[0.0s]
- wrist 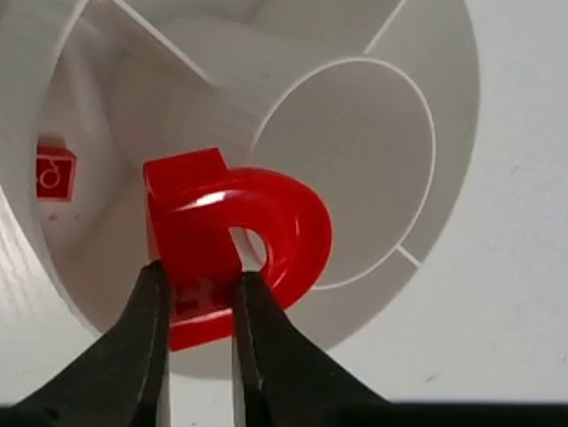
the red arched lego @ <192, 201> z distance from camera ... 13.6 cm
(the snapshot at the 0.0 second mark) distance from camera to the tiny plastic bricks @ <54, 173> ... 22.9 cm
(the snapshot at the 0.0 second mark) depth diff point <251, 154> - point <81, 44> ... -7.4 cm
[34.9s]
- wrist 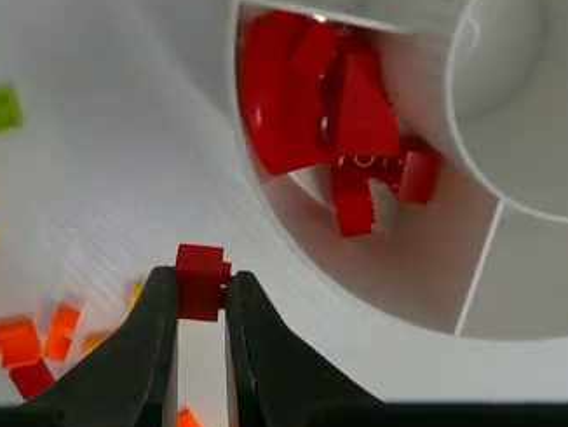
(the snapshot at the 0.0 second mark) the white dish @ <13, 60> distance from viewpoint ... 17.3 cm
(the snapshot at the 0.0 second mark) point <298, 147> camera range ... 22.8 cm
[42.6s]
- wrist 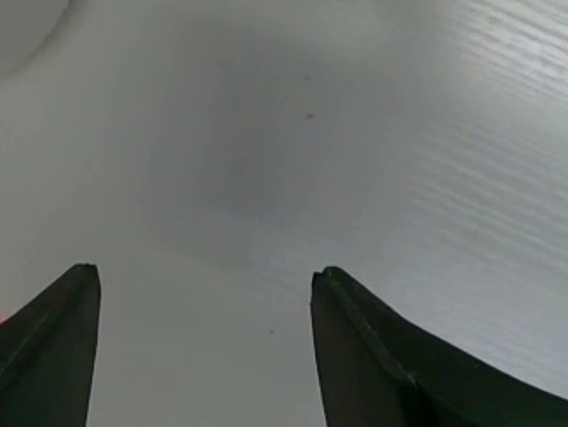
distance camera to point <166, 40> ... 26.3 cm
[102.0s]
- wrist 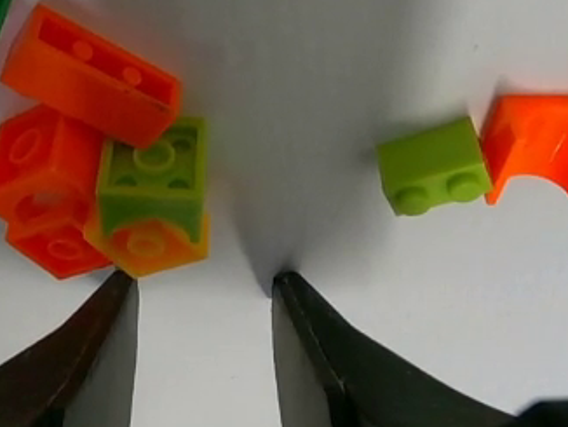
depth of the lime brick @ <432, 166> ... 10.9 cm
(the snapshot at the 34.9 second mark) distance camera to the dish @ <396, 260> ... 21.9 cm
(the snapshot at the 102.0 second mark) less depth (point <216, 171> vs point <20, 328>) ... point <216, 171>
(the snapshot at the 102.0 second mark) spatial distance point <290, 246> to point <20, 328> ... 7.4 cm
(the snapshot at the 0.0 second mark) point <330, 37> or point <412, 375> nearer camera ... point <330, 37>
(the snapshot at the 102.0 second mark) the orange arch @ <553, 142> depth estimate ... 11.0 cm
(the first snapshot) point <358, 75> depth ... 18.6 cm
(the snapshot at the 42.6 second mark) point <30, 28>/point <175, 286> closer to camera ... point <30, 28>
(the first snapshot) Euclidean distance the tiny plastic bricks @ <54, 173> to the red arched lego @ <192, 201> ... 11.1 cm
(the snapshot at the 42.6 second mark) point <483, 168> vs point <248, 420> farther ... point <248, 420>
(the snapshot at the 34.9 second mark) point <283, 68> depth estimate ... 19.4 cm
